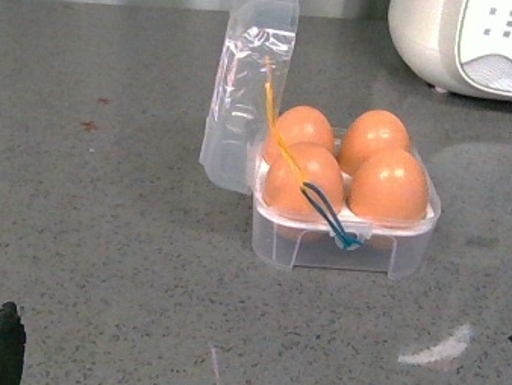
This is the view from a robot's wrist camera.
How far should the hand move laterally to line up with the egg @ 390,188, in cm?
right 7.9 cm

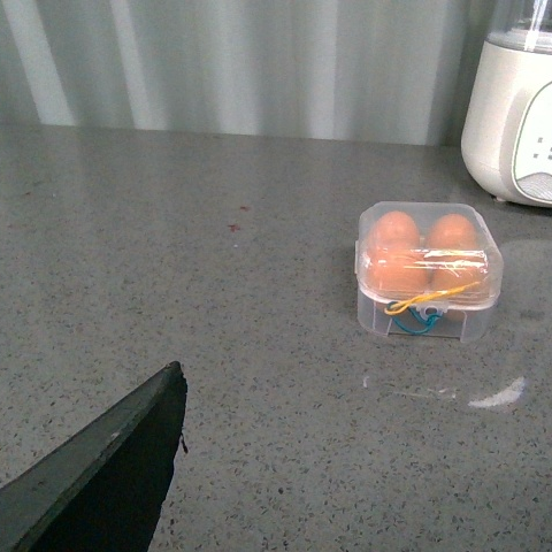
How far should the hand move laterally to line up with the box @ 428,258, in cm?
right 5.5 cm

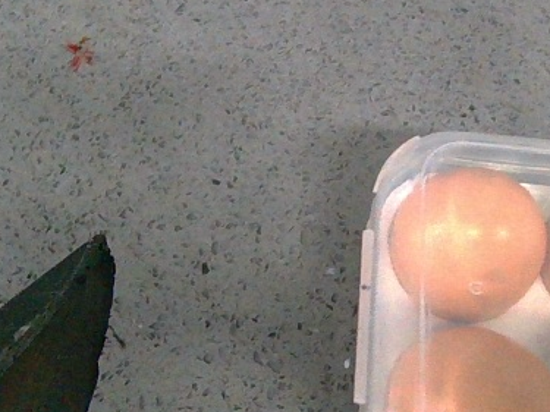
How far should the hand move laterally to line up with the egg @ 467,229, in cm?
right 3.4 cm

